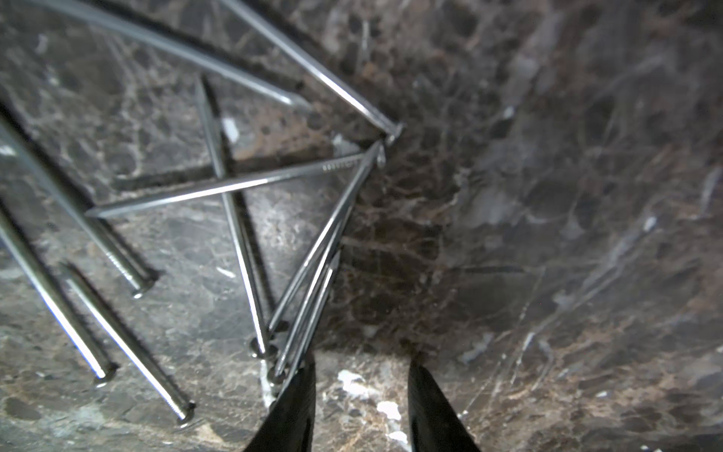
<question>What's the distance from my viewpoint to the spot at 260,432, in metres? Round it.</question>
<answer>I'd say 0.06 metres.</answer>
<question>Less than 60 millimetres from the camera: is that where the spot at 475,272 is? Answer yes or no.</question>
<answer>no</answer>
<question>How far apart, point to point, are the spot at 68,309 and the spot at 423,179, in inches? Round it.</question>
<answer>Looks like 5 inches.</answer>
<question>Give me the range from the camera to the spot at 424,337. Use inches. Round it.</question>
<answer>Its depth is about 3 inches.</answer>
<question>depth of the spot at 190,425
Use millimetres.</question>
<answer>Approximately 116 millimetres.</answer>
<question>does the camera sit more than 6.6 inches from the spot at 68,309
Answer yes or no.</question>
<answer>no</answer>
